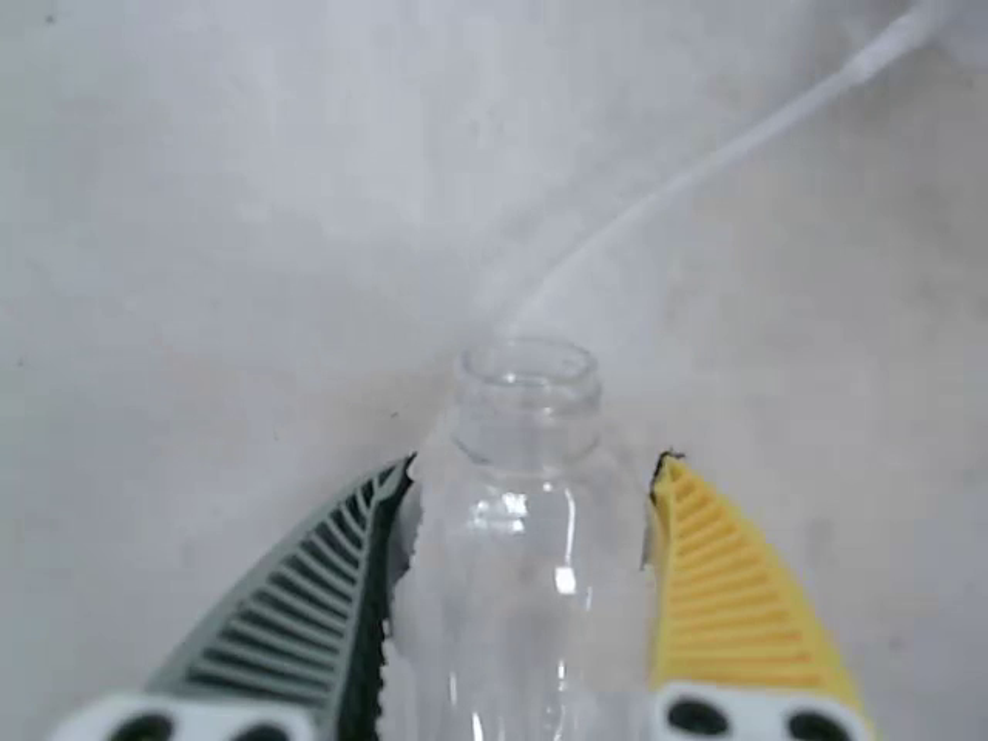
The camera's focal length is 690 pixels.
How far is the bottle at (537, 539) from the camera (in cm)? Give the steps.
Physical size ≈ 3.7 cm
Endpoints: (416, 539), (646, 539)
Size in the image = 646 − 416 = 230 px
Distance from the camera = focal length × physical size / size in the image = 690 × 3.7 / 230 = 11.1 cm
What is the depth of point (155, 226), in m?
0.134
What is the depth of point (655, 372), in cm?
13.5
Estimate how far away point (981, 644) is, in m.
0.143
